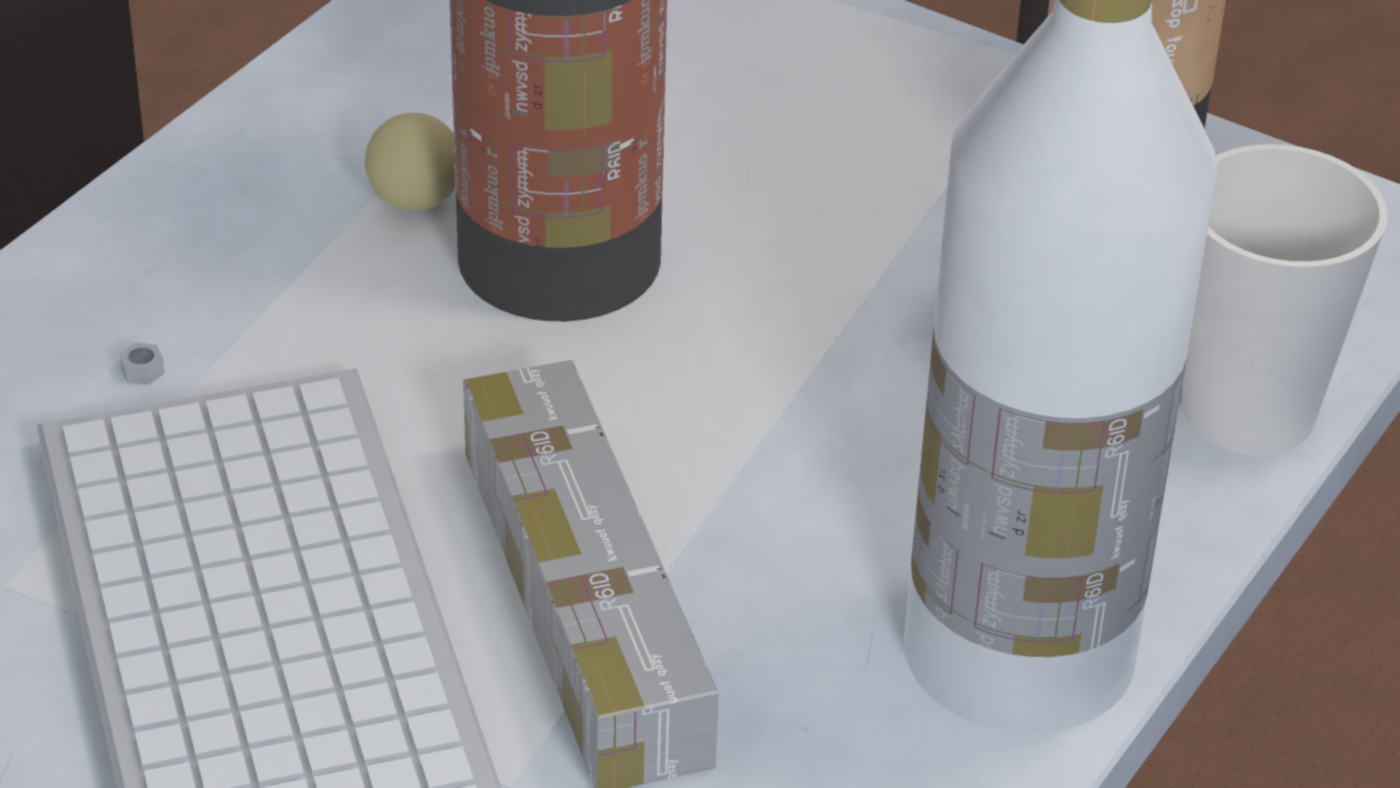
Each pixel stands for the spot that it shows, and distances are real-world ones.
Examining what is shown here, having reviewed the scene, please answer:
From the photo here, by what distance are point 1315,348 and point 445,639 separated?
0.36 metres

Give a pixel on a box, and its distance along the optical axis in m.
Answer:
[590, 578], 1.174 m

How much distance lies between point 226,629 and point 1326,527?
157.4 centimetres

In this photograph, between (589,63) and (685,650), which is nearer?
(685,650)

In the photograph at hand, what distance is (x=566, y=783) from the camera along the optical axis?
1153 millimetres

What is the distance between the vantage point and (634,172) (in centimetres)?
131.4

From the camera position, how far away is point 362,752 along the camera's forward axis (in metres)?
1.14

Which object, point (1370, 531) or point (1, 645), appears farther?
point (1370, 531)

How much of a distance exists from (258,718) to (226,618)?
5.3cm

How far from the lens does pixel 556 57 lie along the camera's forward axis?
1.26 m

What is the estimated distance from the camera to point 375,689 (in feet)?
3.81

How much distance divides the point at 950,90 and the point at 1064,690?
0.40 meters

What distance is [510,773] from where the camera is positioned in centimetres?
115.5

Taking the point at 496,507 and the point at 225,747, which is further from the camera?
the point at 496,507

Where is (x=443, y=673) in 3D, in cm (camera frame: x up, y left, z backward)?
(-10.3, 9.4, -117.3)

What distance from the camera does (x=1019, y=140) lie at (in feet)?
3.37

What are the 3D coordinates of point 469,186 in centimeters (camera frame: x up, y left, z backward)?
(8.6, 9.6, -132.5)

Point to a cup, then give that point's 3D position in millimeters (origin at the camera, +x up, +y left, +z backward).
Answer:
(1275, 306), at (34, -222, -1234)

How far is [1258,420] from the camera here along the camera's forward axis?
1282 mm
